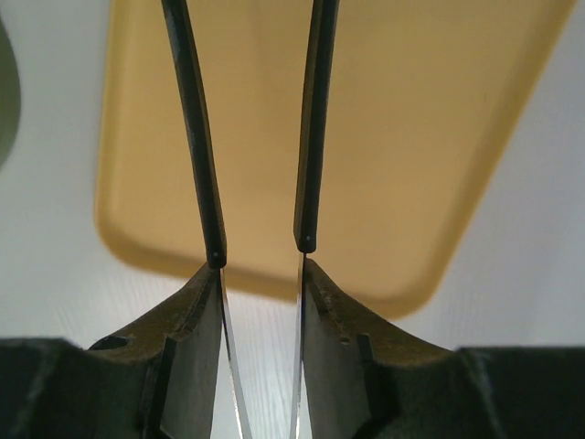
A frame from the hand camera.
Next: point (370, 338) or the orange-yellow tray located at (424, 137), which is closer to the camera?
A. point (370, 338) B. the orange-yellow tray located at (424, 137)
A

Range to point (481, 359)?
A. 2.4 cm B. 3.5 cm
B

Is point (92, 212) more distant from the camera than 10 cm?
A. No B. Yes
B

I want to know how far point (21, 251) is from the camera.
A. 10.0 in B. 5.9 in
A

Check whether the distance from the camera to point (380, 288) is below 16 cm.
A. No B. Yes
A

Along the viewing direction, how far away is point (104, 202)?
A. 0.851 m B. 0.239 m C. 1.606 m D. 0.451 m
B

